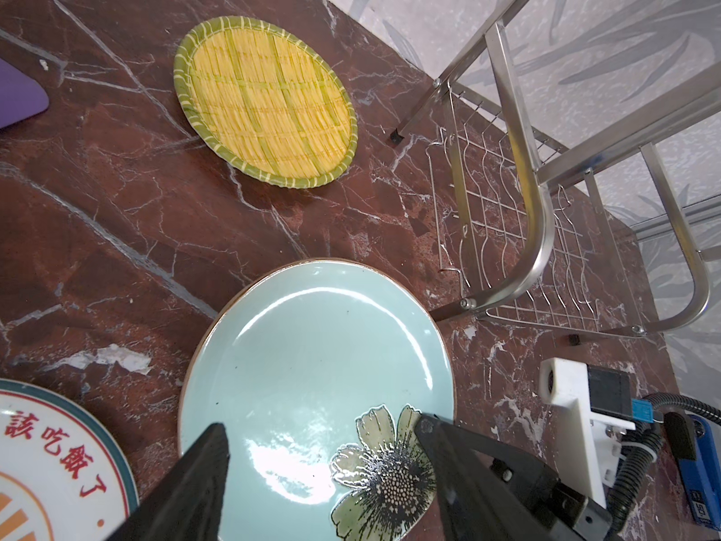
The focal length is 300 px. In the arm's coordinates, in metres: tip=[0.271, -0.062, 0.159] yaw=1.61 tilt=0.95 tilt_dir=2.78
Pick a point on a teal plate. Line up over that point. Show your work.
Teal plate: at (322, 346)
Where the gripper would land: (239, 422)
Gap right in the image ≈ 0.054 m
Gap up in the image ≈ 0.047 m
Image right, in the arm's axes = (cos(yaw), sin(yaw)) = (cos(1.61), sin(1.61)) = (-0.039, 0.999)
Image up, in the arm's axes = (-sin(yaw), cos(yaw)) = (-0.999, -0.039)
Move = gap right * image right + gap up * image up = 0.054 * (-0.039, 0.999) + 0.047 * (-0.999, -0.039) = (-0.049, 0.052) m
New position = tip + move = (0.271, -0.062) + (-0.049, 0.052) = (0.222, -0.010) m
Distance to move = sqrt((-0.049)^2 + 0.052^2) = 0.071 m
Lined up to begin with (within 0.02 m)? 0.071 >= 0.02, so no
